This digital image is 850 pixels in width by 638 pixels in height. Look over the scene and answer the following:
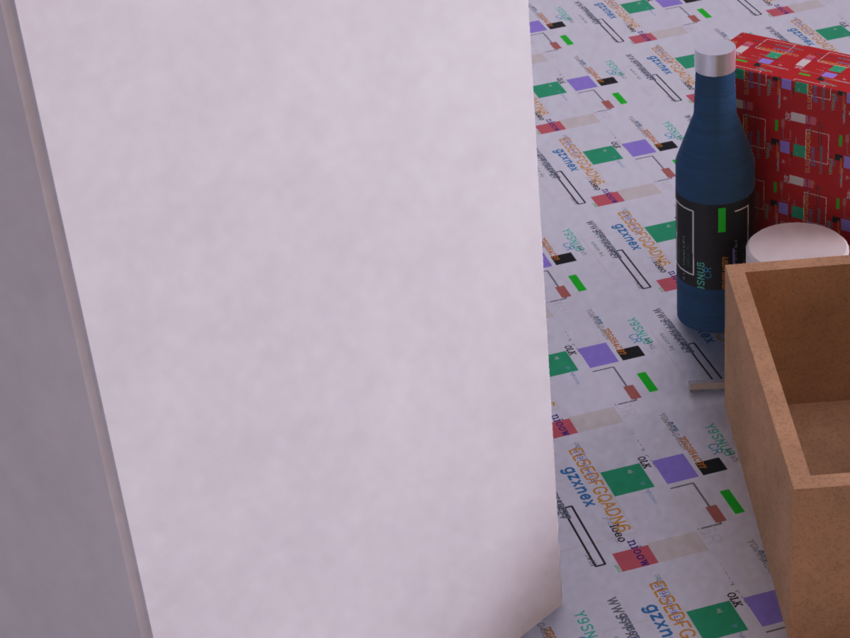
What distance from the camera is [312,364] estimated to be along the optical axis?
0.92 metres

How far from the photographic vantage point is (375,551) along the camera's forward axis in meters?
1.01

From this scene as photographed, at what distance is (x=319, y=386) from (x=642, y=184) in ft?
2.53

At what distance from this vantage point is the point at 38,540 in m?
0.95

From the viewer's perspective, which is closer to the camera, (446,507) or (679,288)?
(446,507)

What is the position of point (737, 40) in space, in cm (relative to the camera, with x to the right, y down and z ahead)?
(24.3, -21.6, 140.8)

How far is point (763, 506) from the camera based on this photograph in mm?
1188

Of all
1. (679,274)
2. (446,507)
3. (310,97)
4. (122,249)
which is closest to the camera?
(122,249)

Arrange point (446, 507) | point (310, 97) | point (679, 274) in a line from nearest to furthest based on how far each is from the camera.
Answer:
point (310, 97) → point (446, 507) → point (679, 274)

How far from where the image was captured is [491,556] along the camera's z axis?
1098 millimetres

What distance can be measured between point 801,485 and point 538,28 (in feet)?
3.25

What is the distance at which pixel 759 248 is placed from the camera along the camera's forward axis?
1345 mm

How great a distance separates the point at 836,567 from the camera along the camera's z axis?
1095mm

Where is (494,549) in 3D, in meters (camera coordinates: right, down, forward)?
(0.042, 0.140, 1.097)

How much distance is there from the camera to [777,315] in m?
1.29

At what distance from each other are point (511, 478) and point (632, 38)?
3.069 feet

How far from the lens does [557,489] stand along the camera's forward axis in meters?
1.28

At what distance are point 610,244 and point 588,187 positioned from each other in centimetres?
10.7

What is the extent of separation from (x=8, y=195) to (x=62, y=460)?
0.15 m

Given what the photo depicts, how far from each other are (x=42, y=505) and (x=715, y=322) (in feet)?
2.17

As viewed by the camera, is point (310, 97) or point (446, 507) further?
point (446, 507)

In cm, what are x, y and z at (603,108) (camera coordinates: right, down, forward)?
(17.6, -20.7, 178.1)
